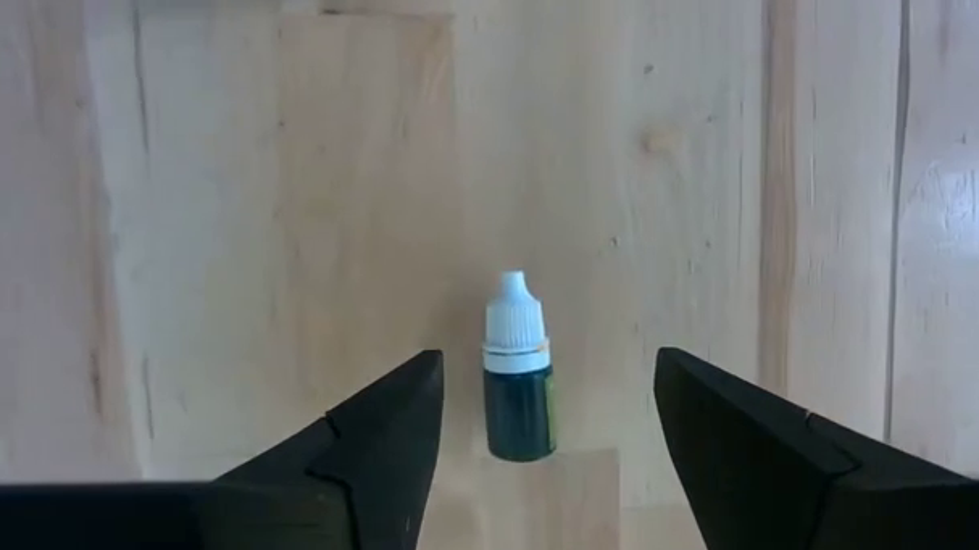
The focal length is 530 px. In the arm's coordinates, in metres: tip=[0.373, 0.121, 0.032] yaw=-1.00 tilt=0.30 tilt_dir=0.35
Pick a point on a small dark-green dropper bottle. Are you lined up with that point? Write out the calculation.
Small dark-green dropper bottle: at (521, 370)
Where the gripper would land: (547, 353)
Offset right in the picture ~ -0.007 m
Offset up in the picture ~ -0.004 m
Picture right, in the arm's axes = (cos(yaw), sin(yaw)) = (cos(-1.00), sin(-1.00)) = (0.540, -0.841)
Picture up, in the arm's axes = (-sin(yaw), cos(yaw)) = (0.841, 0.540)
Move = offset right * picture right + offset up * picture up = -0.007 * (0.540, -0.841) + (-0.004) * (0.841, 0.540) = (-0.007, 0.004) m
New position = tip + move = (0.373, 0.121) + (-0.007, 0.004) = (0.366, 0.125) m
Length of the move = sqrt((-0.007)**2 + 0.004**2) = 0.008 m
Lined up (within 0.02 m)? 0.008 < 0.02, so yes
